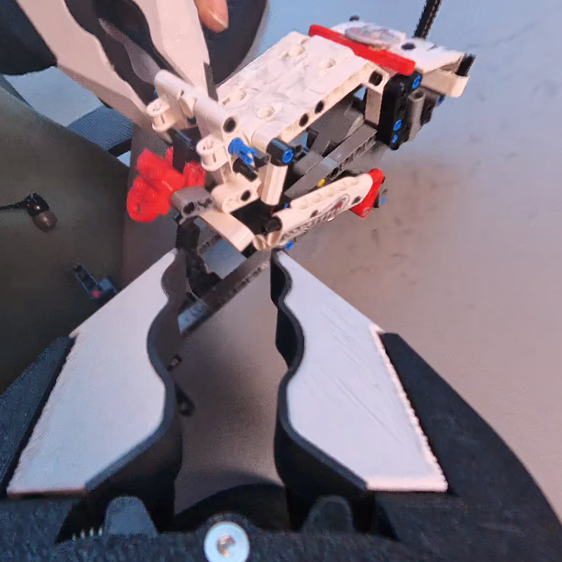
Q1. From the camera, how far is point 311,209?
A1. Roughly 164 mm

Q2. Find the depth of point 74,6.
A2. Roughly 158 mm

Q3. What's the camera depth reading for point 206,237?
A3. Roughly 180 mm

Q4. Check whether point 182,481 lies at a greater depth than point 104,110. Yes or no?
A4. No

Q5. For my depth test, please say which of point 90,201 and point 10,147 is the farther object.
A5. Point 90,201

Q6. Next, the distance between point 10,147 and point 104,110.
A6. Roughly 324 mm

